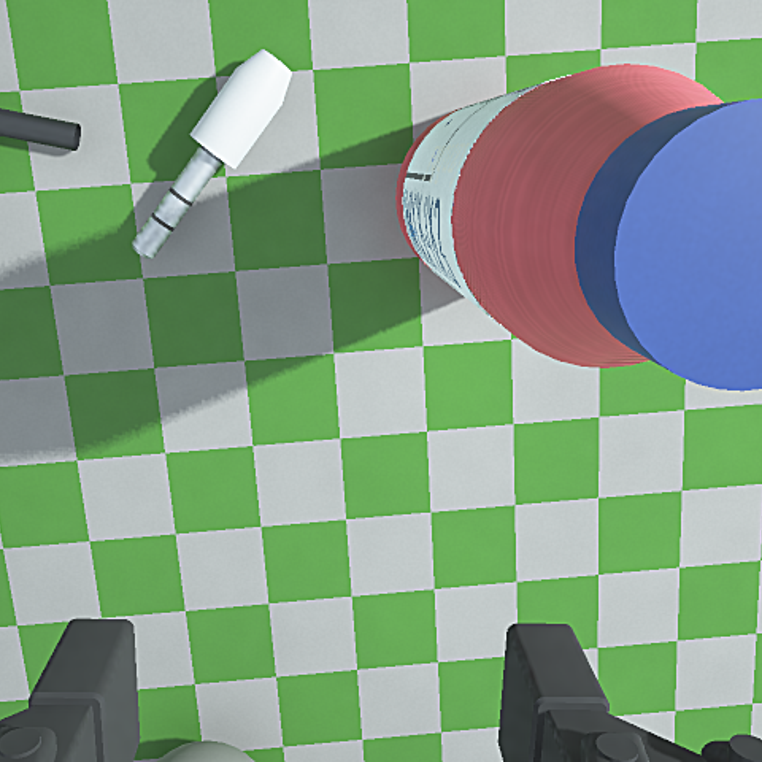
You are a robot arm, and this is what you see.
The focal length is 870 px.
lateral delta fingertips to the spot at pixel column 732, row 705
No need to be exact. Right: 12 cm
The bottle @ column 662, row 227: nearer than 10 cm to the end effector's fingertips? True or false? True
State the up/down offset of the plug @ column 219, row 142 from the gripper's pointing line in the tool frame. No need to be exact. Up: 8 cm
The plug @ column 219, row 142 is to the right of the end effector, true? True or false? False
